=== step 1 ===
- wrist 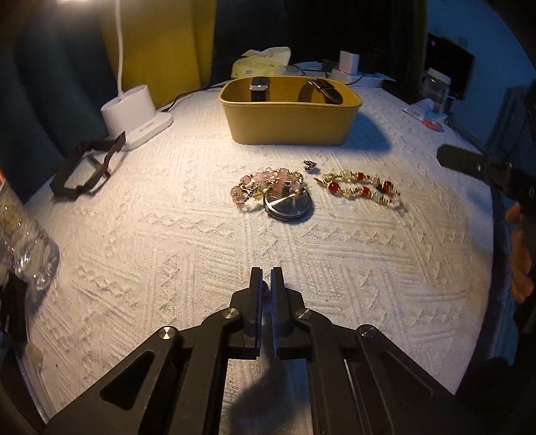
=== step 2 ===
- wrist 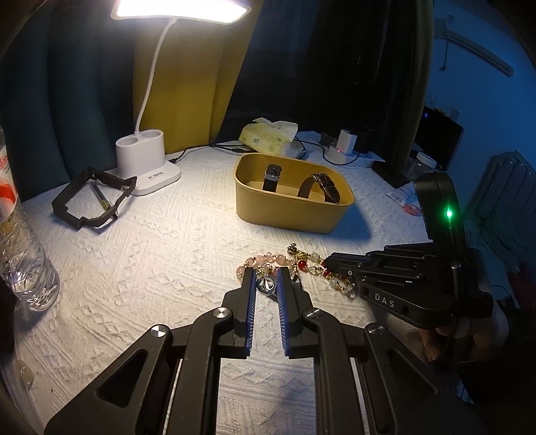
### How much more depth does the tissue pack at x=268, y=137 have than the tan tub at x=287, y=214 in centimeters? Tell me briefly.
15.2 centimeters, approximately.

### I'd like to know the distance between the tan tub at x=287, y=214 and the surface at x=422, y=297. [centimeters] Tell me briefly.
Best guess: 17.9 centimeters.

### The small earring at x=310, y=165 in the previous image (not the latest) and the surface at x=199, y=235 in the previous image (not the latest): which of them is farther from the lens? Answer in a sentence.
That would be the small earring at x=310, y=165 in the previous image (not the latest).

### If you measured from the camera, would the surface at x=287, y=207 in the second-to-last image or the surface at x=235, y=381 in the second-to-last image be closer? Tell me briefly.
The surface at x=235, y=381 in the second-to-last image, it seems.

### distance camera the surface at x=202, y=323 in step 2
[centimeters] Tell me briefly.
Roughly 6.5 centimeters from the viewpoint.

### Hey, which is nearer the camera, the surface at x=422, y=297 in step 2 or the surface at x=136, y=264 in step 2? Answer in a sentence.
The surface at x=422, y=297 in step 2 sits closer.

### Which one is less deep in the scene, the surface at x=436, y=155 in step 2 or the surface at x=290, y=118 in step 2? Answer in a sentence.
That's the surface at x=290, y=118 in step 2.

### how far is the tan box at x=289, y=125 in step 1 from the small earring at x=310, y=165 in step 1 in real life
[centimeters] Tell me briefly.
Approximately 5.2 centimeters.

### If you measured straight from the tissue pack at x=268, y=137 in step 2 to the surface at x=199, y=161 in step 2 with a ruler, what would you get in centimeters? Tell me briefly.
Around 14.7 centimeters, point to point.

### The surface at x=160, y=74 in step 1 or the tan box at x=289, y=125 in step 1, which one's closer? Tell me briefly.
The tan box at x=289, y=125 in step 1, I think.

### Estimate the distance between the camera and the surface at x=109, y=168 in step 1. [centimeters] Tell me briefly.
Maybe 21.2 centimeters.

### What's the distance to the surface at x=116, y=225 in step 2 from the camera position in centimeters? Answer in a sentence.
Its depth is about 21.5 centimeters.

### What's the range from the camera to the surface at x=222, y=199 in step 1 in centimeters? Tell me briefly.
17.6 centimeters.

